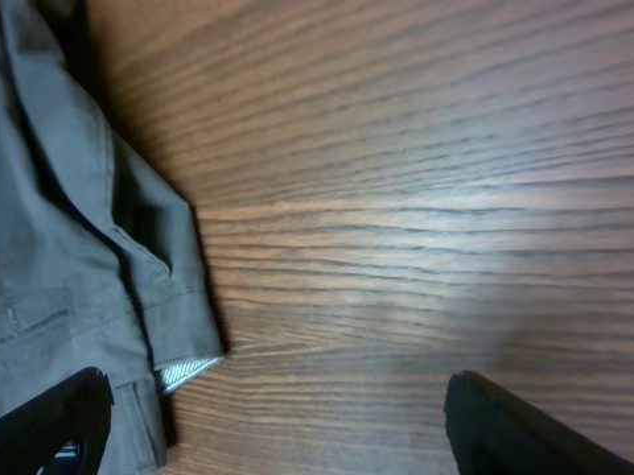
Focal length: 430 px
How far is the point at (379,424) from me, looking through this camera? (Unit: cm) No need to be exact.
20
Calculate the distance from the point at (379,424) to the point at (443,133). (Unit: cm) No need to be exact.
14
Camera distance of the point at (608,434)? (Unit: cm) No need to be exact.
17
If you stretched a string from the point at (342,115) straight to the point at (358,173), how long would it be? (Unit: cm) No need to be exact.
3
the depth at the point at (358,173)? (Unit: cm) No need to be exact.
21
